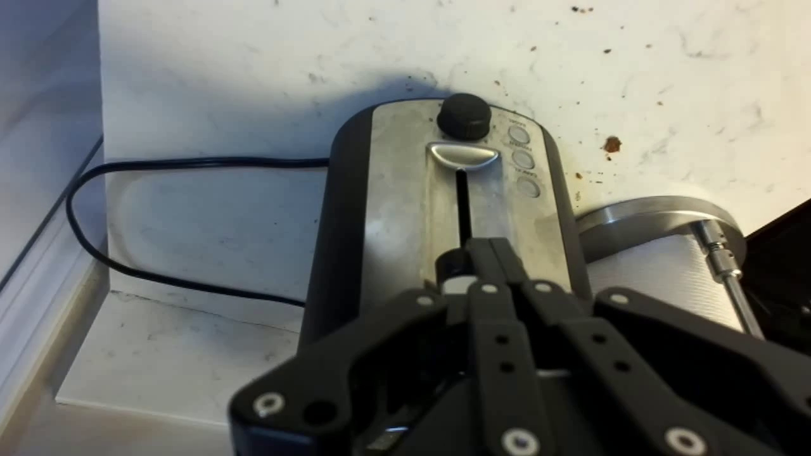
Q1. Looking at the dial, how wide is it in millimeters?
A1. Something like 27 millimeters.

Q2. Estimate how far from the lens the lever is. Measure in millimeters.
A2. The lever sits about 232 millimeters away.

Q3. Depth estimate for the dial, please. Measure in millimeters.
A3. Approximately 234 millimeters.

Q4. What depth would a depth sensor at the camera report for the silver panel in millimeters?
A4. Depth: 201 millimeters.

